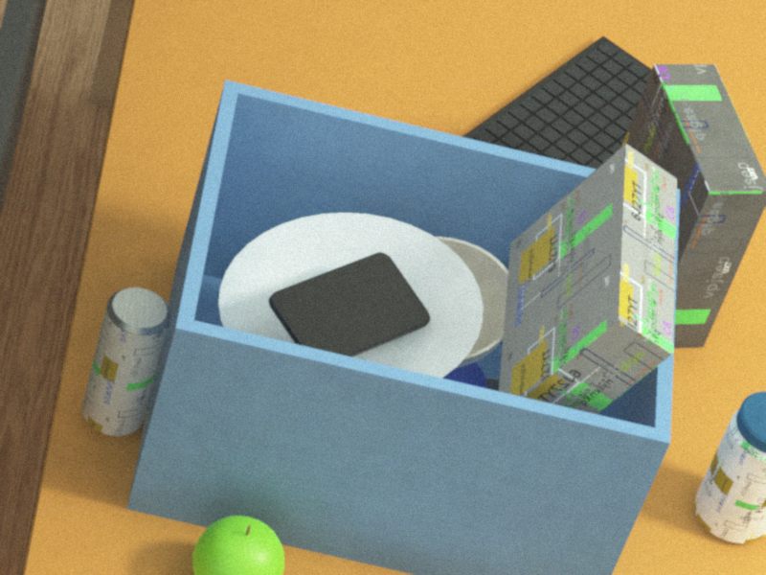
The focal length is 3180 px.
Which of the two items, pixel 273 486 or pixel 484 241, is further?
pixel 484 241

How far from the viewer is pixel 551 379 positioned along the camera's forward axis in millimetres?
2524

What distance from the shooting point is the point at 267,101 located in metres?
2.684

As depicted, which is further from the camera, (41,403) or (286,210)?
(41,403)

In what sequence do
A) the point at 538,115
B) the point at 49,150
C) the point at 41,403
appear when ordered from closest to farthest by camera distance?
the point at 538,115
the point at 41,403
the point at 49,150

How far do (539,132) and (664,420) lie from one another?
1.937 feet

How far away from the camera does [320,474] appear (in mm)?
2574

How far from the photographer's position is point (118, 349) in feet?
8.532

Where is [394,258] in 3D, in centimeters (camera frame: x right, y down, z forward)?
(1.0, -2.5, 269.0)

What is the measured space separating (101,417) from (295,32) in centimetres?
58.5

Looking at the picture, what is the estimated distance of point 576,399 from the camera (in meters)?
2.536

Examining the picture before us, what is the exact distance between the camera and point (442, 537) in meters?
2.612

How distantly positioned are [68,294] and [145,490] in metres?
1.280

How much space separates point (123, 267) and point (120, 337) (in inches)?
9.24

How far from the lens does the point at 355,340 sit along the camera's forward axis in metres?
2.570

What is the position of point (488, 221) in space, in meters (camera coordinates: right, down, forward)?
(0.092, -0.057, 2.755)

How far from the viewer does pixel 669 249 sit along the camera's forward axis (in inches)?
101.54
